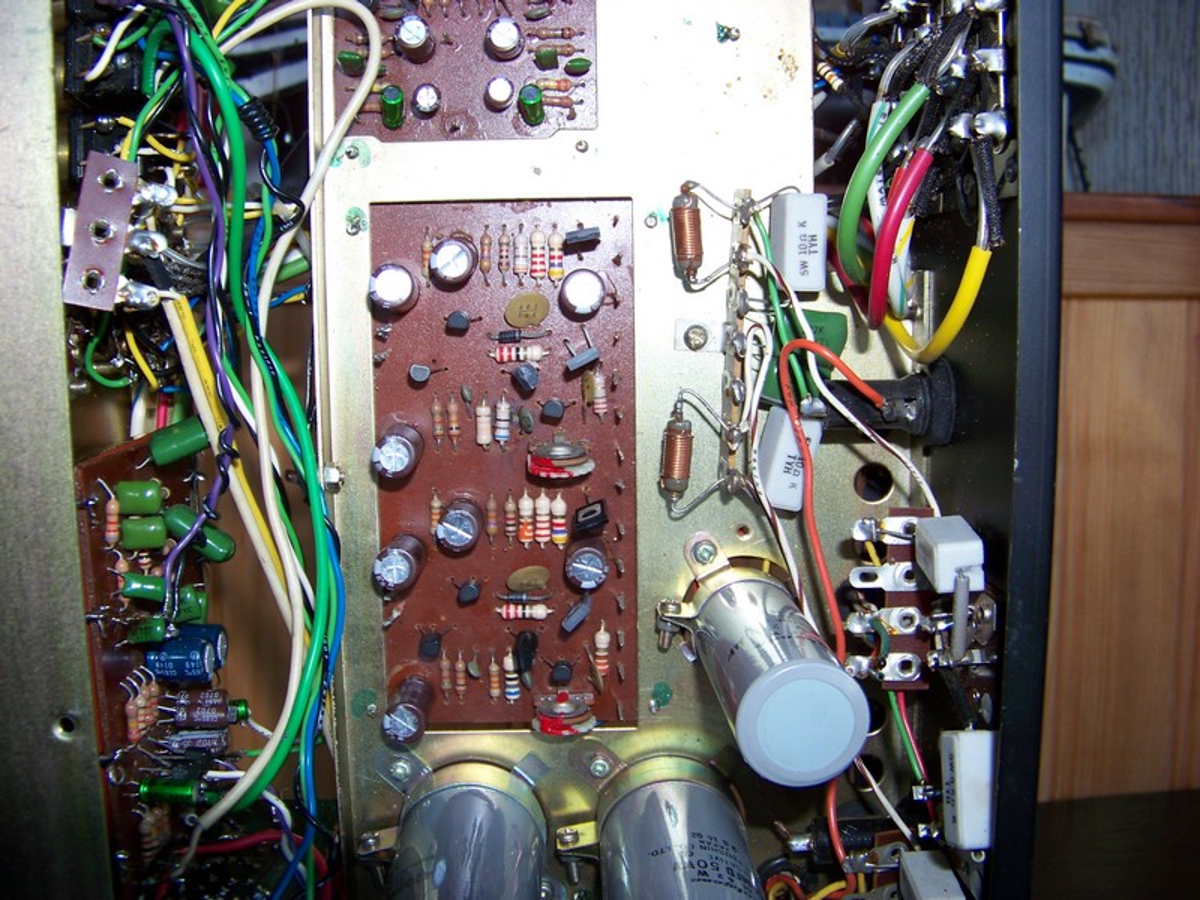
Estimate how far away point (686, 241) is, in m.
0.28
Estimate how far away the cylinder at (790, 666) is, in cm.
27.2
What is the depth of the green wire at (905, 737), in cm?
26.6
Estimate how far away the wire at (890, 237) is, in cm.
25.5
